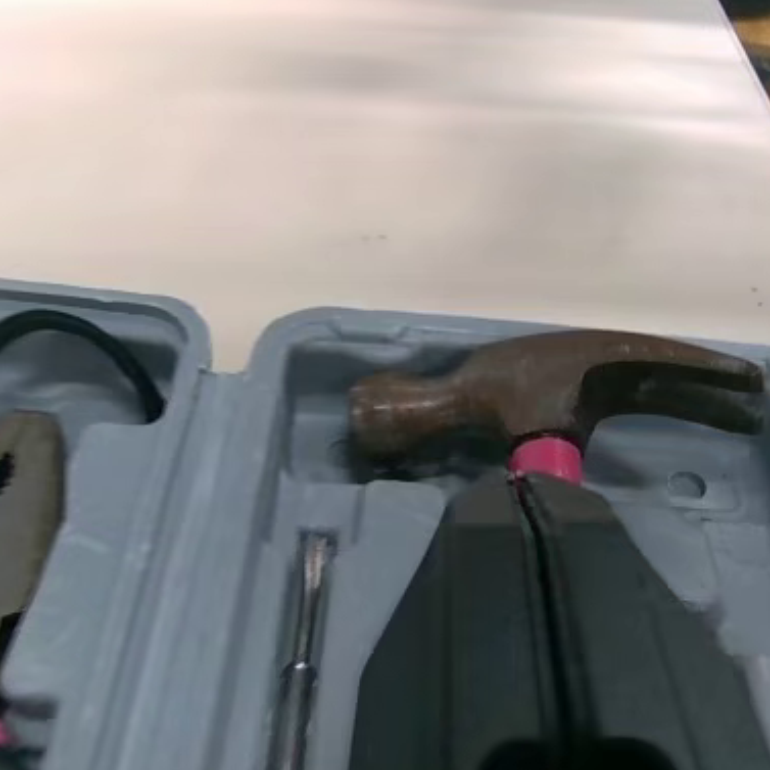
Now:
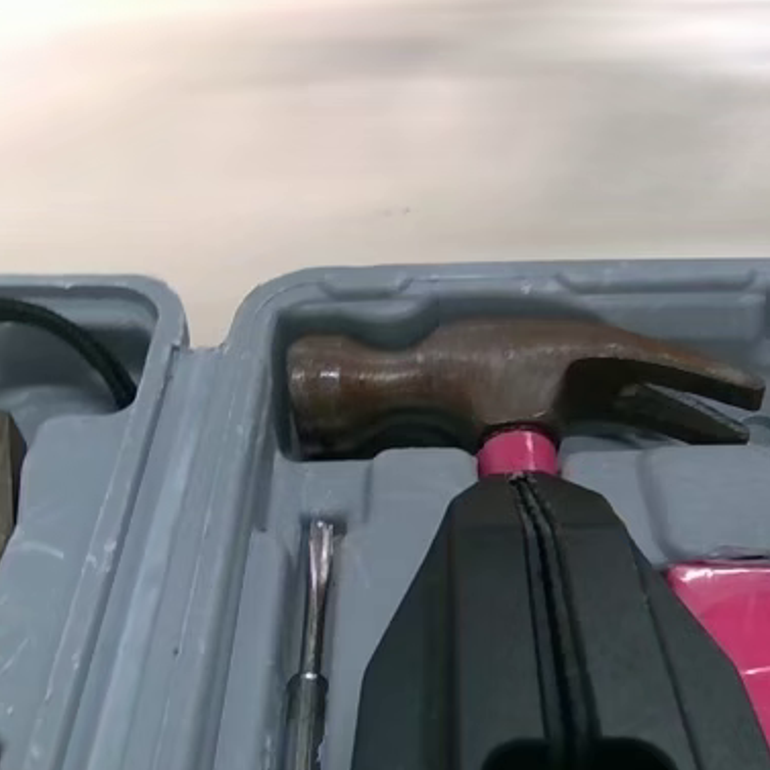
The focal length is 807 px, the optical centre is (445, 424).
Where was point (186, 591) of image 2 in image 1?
[208, 590]
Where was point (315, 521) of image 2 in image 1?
[311, 535]
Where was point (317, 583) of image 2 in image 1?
[310, 588]
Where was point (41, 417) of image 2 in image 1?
[80, 418]
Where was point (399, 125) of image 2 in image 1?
[404, 153]
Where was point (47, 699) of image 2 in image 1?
[96, 670]
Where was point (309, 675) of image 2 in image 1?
[300, 664]
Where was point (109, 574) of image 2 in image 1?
[144, 570]
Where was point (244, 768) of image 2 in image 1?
[250, 737]
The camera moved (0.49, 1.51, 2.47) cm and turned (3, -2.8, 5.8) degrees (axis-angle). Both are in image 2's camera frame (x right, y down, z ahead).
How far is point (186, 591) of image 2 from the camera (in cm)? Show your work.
Same point in image 1: (208, 590)
Lens distortion: small
Without the rotation = (208, 590) rotated by (-3, 2.8, -5.8) degrees = (267, 653)
Shift in x = 267 - 186 = 81 px
Pixels from centre = 267 - 445 = -178 px
Depth = (focal length * move right - pixels from centre * move ahead) / shift = (807 * 0.49 - (-178) * 2.47) / 81 = (395.43 - (-439.66)) / 81 = 835.09 / 81 = 10.3 cm
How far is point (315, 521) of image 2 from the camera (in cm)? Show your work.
Same point in image 1: (311, 535)
Lens distortion: small
Without the rotation = (311, 535) rotated by (-3, 2.8, -5.8) degrees = (364, 589)
Shift in y = 589 - 521 = 68 px
Pixels from centre = 589 - 424 = 165 px
Depth = (focal length * move down - pixels from centre * move ahead) / shift = (807 * 1.51 - 165 * 2.47) / 68 = (1218.57 - 407.55) / 68 = 811.02 / 68 = 11.9 cm
